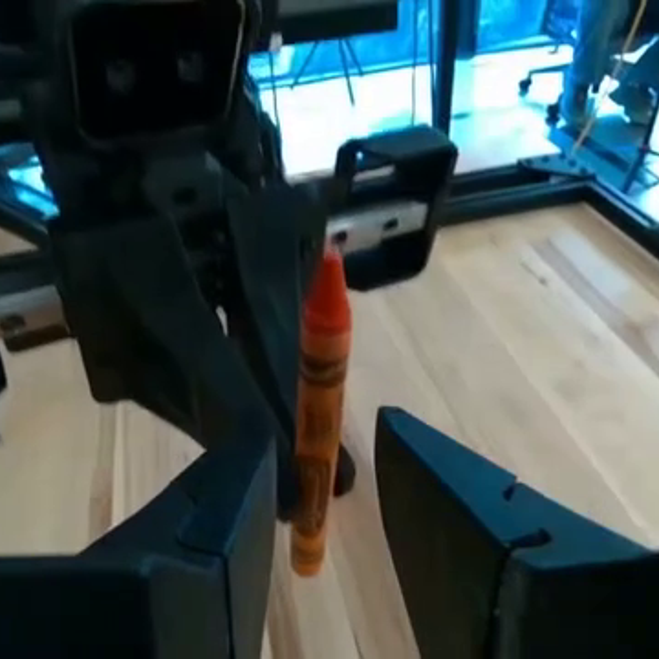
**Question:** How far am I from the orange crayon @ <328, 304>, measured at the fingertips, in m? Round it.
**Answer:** 0.03

